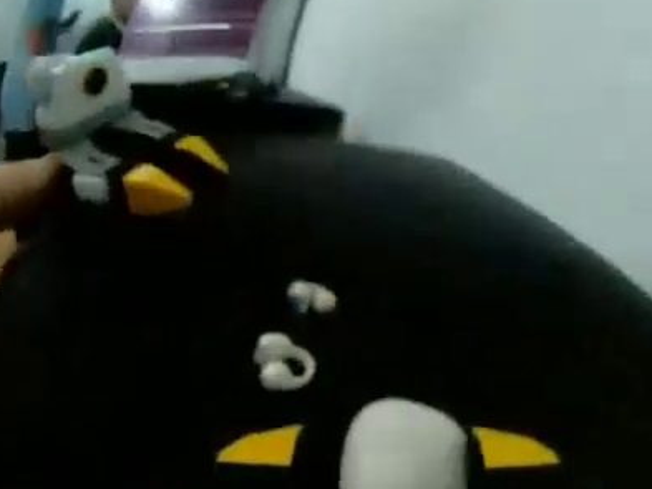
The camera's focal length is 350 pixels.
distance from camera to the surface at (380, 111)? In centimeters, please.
107.4 cm
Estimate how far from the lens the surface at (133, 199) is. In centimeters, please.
19.3 cm
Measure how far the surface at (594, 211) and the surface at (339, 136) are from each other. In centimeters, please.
108.0 cm
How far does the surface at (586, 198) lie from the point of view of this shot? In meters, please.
0.441 m
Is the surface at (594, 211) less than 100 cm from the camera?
Yes
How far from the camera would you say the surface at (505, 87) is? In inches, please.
23.5 in
